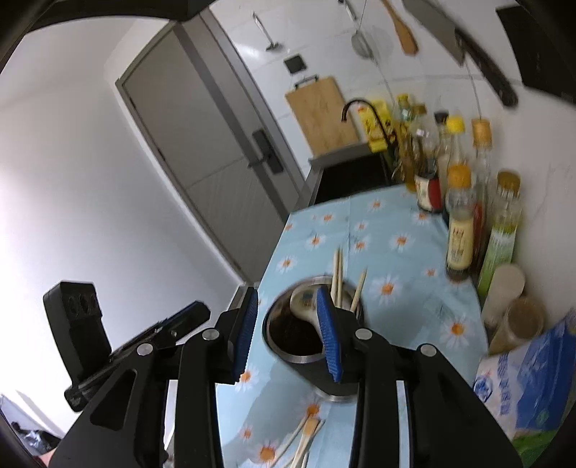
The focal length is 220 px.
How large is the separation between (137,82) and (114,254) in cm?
118.2

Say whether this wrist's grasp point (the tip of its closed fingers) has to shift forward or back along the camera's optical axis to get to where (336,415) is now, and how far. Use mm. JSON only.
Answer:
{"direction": "forward", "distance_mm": 101}

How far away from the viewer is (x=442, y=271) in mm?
328

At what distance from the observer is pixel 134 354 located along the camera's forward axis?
2.37 inches

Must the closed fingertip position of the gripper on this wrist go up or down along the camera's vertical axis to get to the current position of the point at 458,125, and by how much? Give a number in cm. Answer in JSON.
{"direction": "up", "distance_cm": 21.1}

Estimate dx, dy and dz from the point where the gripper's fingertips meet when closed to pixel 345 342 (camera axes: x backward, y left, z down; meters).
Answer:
(0.052, -0.022, 0.004)

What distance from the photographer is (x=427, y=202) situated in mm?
443

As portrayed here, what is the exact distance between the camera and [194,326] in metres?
0.172

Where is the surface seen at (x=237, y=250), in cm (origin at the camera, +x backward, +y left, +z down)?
(-176.2, 38.9, 9.2)

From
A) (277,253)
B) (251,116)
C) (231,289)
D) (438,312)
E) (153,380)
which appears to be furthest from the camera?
(231,289)

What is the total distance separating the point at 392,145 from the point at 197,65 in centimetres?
113.7

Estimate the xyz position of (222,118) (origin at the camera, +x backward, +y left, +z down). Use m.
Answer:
(-1.104, 0.367, -0.694)

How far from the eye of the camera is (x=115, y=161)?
108.1cm

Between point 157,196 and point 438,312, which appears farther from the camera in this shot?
point 157,196

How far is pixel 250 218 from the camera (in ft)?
5.009

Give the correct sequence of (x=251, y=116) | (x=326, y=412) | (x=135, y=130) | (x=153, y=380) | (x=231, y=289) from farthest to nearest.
(x=231, y=289) > (x=135, y=130) > (x=251, y=116) > (x=326, y=412) > (x=153, y=380)

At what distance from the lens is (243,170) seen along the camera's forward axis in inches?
51.10

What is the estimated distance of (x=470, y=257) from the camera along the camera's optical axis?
0.260 m

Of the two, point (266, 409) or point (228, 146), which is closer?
point (266, 409)

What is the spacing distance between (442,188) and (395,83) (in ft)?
1.866

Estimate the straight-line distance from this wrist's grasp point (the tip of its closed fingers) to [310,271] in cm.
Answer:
38.3

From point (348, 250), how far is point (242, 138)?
97.7 centimetres

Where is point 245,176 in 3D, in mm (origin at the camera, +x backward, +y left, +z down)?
(-1324, 250, -388)

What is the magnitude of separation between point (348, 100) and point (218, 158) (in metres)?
0.839

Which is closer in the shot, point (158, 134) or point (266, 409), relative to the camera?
point (266, 409)

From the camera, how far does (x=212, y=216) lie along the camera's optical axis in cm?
159.8

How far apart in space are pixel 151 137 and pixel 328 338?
1717 mm
